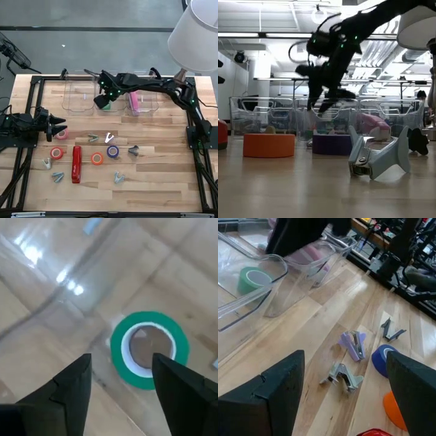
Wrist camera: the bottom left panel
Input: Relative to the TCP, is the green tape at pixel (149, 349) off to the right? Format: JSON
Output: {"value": true}
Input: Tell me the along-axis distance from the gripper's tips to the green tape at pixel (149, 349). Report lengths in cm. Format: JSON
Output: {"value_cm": 6.8}
